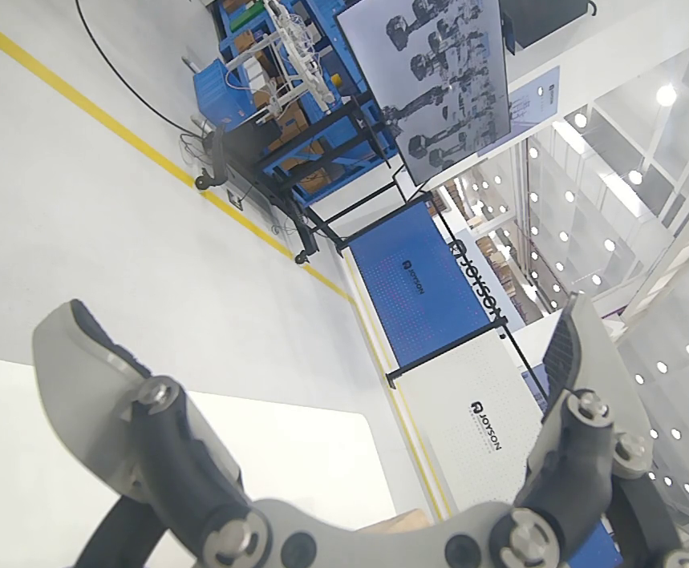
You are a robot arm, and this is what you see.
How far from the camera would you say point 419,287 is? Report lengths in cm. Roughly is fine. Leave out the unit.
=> 350
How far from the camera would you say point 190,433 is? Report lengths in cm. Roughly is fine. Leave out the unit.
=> 8
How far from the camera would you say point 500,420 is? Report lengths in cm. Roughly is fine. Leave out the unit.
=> 285
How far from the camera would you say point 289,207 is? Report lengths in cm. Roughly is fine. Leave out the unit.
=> 282
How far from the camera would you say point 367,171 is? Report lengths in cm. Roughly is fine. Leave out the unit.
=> 331
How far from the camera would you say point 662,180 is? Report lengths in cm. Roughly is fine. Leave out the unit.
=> 448
